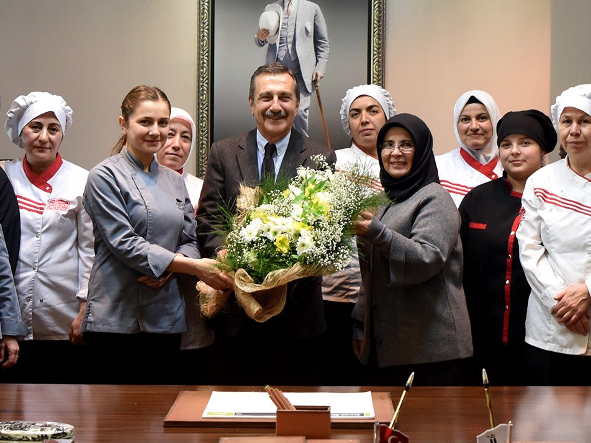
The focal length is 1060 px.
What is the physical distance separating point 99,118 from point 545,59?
8.26 ft

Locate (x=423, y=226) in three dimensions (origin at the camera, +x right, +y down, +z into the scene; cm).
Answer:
(43, 2, 356)

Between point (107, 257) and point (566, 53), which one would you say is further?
point (566, 53)

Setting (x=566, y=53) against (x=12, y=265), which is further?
(x=566, y=53)

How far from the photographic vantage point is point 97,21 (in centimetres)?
596

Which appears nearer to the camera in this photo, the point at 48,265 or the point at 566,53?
the point at 48,265

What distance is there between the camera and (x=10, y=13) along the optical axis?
19.5 ft

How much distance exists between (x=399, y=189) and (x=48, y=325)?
163 cm

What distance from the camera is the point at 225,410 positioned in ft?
8.68

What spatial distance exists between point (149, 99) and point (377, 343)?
1201 mm

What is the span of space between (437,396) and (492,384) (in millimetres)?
1231

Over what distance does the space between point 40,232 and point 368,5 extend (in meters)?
2.40

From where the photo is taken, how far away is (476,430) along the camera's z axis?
8.32 ft

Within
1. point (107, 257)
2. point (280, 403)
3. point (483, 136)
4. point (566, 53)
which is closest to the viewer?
point (280, 403)

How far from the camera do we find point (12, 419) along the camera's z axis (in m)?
2.59

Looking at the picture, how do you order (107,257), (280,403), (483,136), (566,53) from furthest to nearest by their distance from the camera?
(566,53), (483,136), (107,257), (280,403)

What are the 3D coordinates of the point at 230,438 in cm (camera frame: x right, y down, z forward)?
(-14, 47, 229)

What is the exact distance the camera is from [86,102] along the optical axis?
19.6 ft

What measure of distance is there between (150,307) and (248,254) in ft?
2.69

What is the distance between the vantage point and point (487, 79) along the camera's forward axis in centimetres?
592

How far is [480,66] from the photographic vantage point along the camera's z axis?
19.4 feet

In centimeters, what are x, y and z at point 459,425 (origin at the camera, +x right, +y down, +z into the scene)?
(40, 50, 258)

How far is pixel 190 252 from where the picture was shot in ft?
12.8
